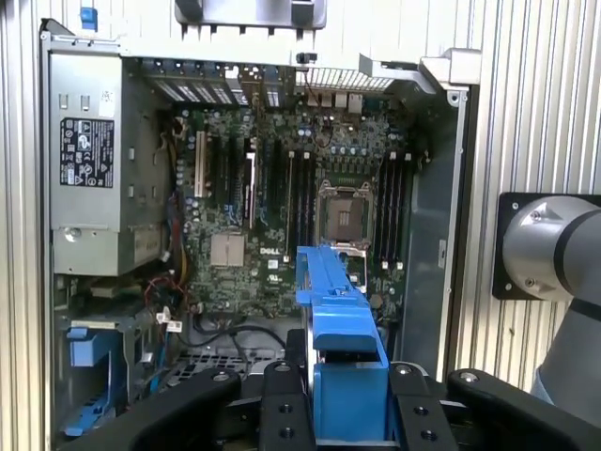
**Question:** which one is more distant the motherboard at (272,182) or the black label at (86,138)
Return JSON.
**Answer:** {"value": "motherboard"}

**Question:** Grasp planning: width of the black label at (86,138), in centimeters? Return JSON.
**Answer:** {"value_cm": 5.1}

